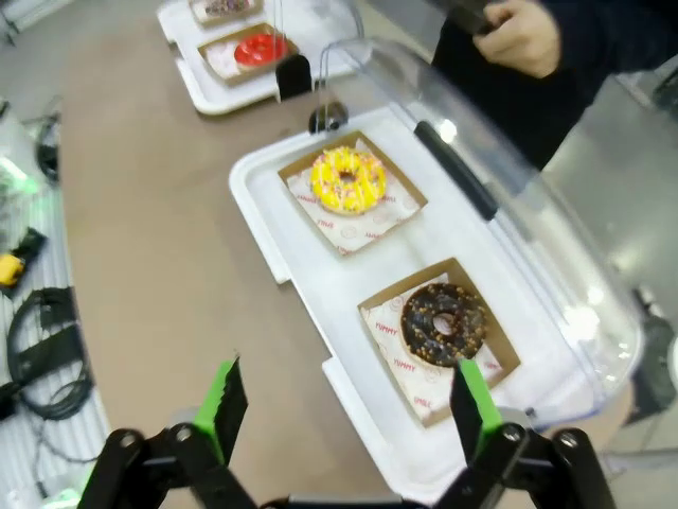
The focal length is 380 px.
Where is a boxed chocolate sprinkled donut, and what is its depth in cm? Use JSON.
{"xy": [431, 318], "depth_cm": 39.0}
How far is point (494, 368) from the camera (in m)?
0.38
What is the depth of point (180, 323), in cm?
41.1
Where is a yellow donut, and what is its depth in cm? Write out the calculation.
Pixel: (346, 175)
Edge pixels: (312, 171), (384, 191)
Apparent size = sqrt((384 - 312)**2 + (191 - 171)**2) = 75 px
Physical size ~ 9.2 cm
Depth = focal length * physical size / apparent size = 380 * 9.2 / 75 = 46.6 cm
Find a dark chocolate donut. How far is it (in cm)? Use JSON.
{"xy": [446, 301], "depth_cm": 39.6}
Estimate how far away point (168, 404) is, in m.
0.37
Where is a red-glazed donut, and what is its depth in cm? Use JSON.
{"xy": [262, 48], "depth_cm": 56.8}
